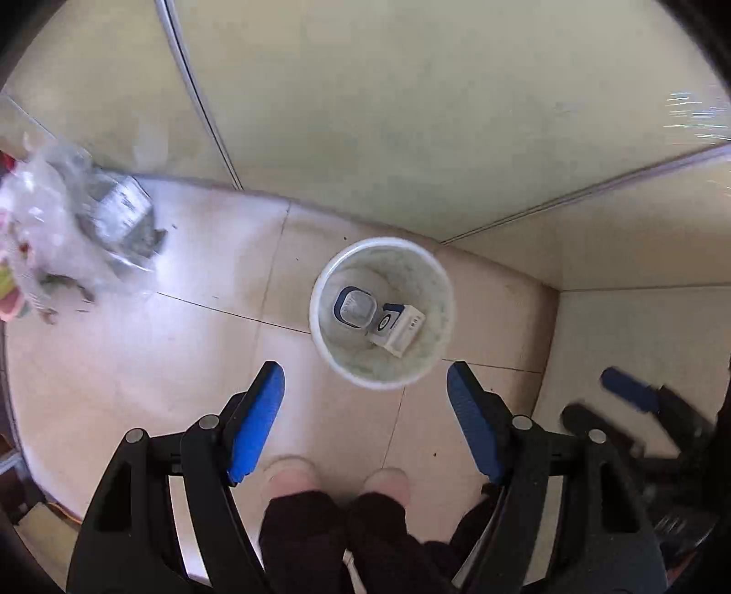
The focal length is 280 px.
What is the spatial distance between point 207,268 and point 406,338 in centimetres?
33.1

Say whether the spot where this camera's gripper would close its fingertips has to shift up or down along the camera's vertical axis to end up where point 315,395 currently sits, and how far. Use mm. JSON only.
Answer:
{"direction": "down", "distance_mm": 135}

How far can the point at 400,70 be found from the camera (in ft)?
0.494

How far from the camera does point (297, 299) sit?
44.3 centimetres

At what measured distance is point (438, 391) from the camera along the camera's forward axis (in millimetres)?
485

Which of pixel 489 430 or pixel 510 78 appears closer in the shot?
pixel 489 430

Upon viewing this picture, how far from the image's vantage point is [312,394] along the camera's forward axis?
0.444m

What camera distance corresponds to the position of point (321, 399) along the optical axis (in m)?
0.448

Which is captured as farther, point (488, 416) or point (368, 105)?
point (368, 105)

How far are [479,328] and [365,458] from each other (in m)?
0.325

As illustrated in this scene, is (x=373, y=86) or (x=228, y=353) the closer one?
(x=373, y=86)

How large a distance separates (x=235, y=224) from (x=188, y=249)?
9.5cm

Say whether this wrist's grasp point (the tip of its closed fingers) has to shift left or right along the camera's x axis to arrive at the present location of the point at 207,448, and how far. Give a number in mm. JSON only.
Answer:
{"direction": "left", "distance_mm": 43}

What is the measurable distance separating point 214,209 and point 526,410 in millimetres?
749

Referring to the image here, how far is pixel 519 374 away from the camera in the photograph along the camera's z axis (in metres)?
0.518

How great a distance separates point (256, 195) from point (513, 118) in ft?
1.292

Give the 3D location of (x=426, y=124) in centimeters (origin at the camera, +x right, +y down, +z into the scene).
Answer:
(5.1, -14.5, 20.5)

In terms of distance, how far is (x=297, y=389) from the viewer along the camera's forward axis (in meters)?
0.439

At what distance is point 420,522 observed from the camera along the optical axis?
1.550 feet

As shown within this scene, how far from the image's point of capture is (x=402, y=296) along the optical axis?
395mm

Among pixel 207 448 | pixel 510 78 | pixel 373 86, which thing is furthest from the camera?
pixel 373 86

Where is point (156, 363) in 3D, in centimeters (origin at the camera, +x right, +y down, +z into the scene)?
(-36.9, 11.9, 38.0)

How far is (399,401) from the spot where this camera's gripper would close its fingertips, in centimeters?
38.1

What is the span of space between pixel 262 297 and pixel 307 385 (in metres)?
0.163

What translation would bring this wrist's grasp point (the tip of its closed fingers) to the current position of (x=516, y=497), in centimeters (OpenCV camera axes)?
(3.5, 1.2, -8.5)

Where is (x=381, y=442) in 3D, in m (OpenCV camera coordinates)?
(0.028, 0.274, 0.469)

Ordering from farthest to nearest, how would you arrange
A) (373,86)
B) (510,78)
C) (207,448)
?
1. (373,86)
2. (510,78)
3. (207,448)
